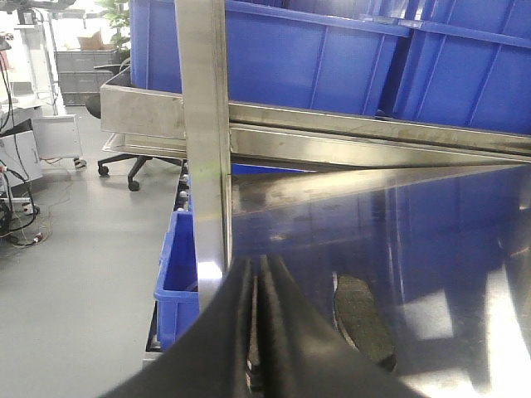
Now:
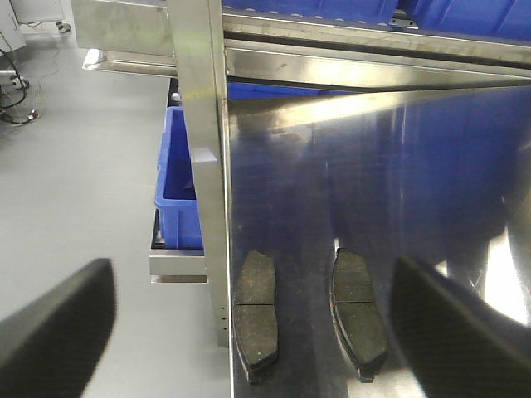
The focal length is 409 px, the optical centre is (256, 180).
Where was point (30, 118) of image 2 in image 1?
[35, 240]
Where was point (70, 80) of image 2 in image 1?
[79, 207]
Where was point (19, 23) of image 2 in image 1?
[39, 158]
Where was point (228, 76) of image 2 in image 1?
[232, 153]
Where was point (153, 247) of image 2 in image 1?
[147, 350]
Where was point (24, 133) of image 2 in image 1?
[27, 254]
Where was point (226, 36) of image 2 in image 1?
[231, 121]
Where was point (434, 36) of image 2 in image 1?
[413, 124]
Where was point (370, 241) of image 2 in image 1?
[370, 272]
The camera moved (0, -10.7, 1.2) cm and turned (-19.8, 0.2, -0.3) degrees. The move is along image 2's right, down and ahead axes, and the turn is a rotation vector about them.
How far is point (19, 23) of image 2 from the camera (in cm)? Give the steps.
Match in image 1: (39, 158)
Lens distortion: small
Without the rotation = (39, 158) rotated by (19.8, -0.2, 0.3) degrees = (19, 6)
Disparity in y = 6 - 23 = -17 px
Pixels from centre = 6 - 180 = -174 px
Depth = (focal length * move down - pixels from centre * move ahead) / disparity = (409 * (-10.7) - (-174) * 1.2) / (-17) = (-4376.3 - (-208.8)) / (-17) = -4167.5 / (-17) = 245.1 cm
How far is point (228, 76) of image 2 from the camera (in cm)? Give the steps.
Match in image 1: (232, 153)
Lens distortion: small
Without the rotation = (232, 153) rotated by (19.8, -0.2, 0.3) degrees = (229, 1)
Disparity in y = 1 - 76 = -75 px
Pixels from centre = 1 - 180 = -179 px
Depth = (focal length * move down - pixels from centre * move ahead) / disparity = (409 * (-10.7) - (-179) * 1.2) / (-75) = (-4376.3 - (-214.8)) / (-75) = -4161.5 / (-75) = 55.5 cm
